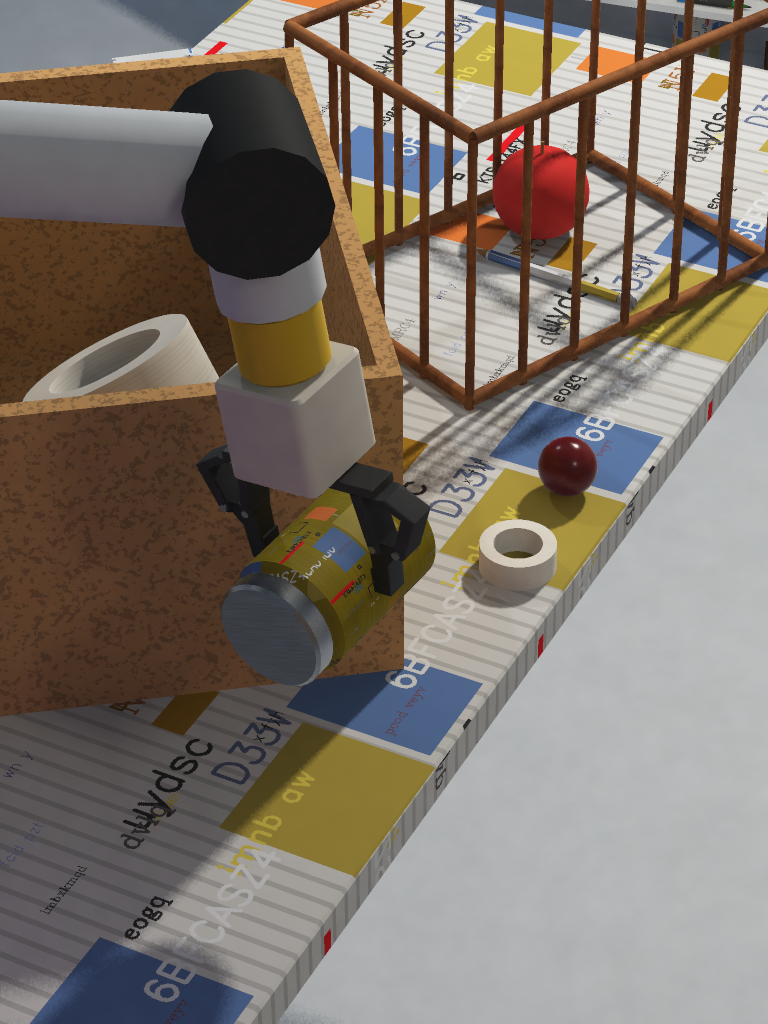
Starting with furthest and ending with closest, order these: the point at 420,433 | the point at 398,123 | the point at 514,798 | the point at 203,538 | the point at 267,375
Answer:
1. the point at 514,798
2. the point at 398,123
3. the point at 420,433
4. the point at 203,538
5. the point at 267,375

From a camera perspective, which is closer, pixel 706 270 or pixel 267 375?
pixel 267 375

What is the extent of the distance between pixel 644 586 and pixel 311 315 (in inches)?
71.83

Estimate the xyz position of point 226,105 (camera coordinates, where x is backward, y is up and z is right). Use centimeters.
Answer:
(-137.1, 19.9, -7.7)

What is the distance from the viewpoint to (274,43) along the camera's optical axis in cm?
237.8

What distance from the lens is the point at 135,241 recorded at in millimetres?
1967

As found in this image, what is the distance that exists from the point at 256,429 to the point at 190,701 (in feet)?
1.014

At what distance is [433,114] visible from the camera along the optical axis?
72.44 inches

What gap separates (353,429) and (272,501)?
18.0cm

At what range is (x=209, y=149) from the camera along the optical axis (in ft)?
4.427

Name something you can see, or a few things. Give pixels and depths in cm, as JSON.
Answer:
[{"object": "ball", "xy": [567, 466], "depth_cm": 184.3}]

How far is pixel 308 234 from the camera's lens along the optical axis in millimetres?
1371

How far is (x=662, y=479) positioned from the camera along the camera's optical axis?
1922 mm

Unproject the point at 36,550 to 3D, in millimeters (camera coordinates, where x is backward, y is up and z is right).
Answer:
(-1628, -22, -202)

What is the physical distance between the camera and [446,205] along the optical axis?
213.5cm

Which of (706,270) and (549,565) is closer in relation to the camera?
(549,565)

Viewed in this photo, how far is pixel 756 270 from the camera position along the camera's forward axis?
208.0 centimetres

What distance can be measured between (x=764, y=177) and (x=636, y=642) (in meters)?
1.014
